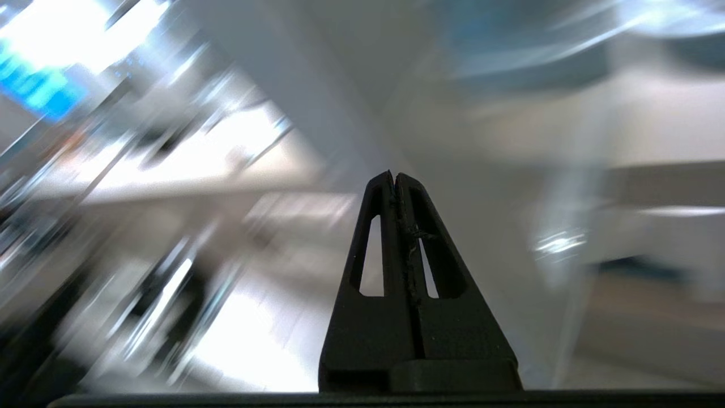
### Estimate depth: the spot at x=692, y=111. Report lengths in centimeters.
40.1 cm

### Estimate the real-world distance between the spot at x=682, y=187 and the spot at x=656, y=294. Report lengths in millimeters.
437 mm

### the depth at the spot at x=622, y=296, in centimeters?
76.7 cm

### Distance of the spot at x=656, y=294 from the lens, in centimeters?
73.5 cm

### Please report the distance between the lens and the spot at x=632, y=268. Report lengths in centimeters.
77.2 cm

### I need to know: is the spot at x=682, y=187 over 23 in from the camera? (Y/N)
N

